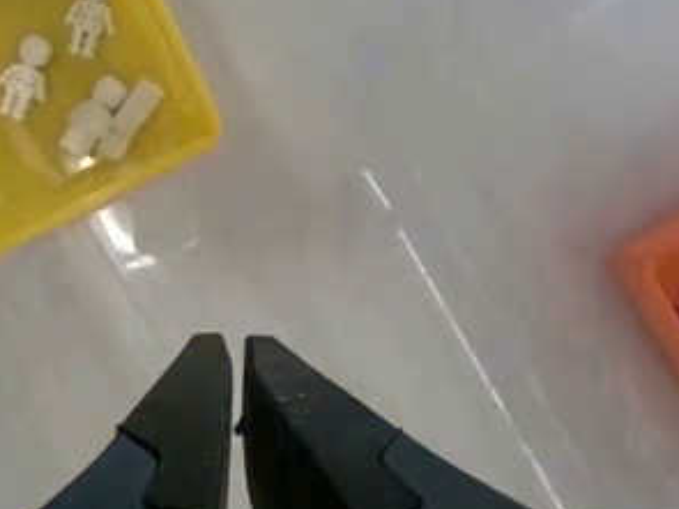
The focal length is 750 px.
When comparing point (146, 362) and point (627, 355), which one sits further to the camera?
point (627, 355)

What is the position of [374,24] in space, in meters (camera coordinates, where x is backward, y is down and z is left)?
(-0.308, -0.092, -0.012)

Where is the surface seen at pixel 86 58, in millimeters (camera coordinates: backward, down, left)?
(-287, -79, 101)

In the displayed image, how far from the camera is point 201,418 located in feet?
0.255

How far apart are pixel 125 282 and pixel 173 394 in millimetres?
236

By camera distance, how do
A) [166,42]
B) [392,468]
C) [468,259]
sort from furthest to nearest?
[468,259], [166,42], [392,468]

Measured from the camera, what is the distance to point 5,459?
30.9cm

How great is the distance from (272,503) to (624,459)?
290 millimetres

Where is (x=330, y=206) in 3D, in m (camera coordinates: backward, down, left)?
(-0.314, -0.020, 0.005)

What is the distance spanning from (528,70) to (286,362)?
251 mm

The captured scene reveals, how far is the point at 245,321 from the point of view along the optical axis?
316 millimetres

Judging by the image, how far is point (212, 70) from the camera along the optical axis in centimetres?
30.2

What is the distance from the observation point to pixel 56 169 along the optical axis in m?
0.292

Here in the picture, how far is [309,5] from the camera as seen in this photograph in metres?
0.303

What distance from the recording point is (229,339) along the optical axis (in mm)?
316

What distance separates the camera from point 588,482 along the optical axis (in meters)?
0.342

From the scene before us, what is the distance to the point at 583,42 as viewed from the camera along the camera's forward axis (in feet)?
1.048

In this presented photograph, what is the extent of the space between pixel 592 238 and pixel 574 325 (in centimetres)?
3.6

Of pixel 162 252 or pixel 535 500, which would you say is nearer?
pixel 162 252

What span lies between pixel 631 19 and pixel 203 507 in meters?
0.308

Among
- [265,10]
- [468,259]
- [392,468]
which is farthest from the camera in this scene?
[468,259]

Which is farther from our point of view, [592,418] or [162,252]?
[592,418]

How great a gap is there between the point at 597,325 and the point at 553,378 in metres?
0.028
